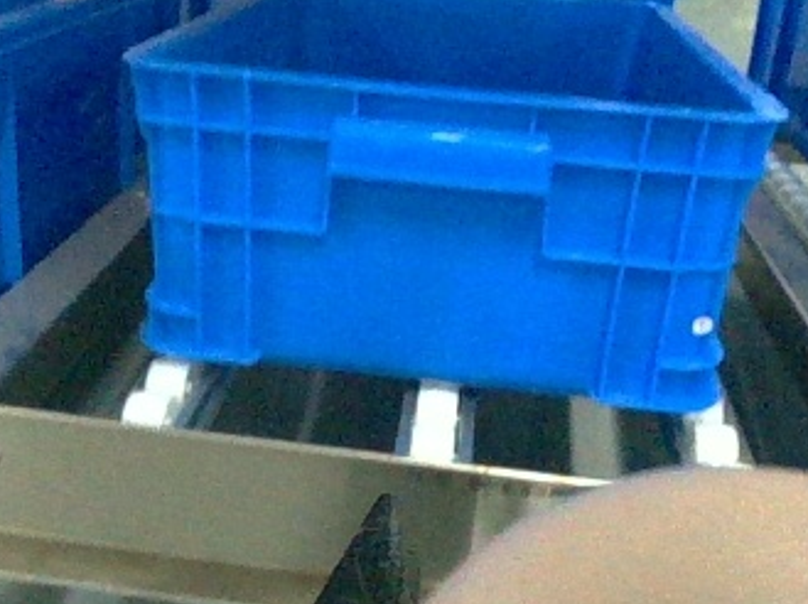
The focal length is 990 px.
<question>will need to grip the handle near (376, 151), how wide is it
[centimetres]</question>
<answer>Something like 3 cm.</answer>
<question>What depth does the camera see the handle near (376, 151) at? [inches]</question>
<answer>Roughly 18 in.</answer>
